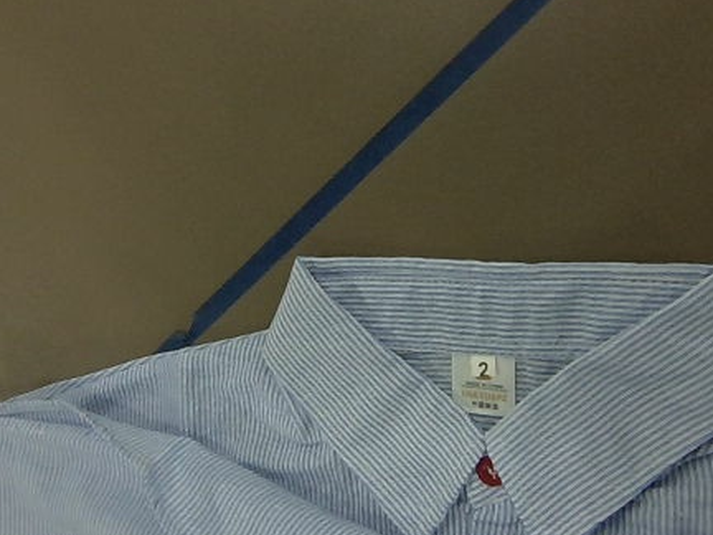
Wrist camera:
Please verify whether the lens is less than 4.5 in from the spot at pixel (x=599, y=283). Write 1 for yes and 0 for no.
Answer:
0
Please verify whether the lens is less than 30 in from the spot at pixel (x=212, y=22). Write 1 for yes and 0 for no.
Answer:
1
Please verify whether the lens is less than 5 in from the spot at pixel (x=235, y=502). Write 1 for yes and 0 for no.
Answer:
0
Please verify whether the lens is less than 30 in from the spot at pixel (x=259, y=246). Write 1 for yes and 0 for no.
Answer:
1
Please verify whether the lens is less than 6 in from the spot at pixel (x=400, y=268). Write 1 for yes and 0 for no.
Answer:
0
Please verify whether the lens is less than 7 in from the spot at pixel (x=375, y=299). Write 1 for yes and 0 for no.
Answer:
0
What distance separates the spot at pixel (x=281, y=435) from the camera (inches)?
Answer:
13.0 in
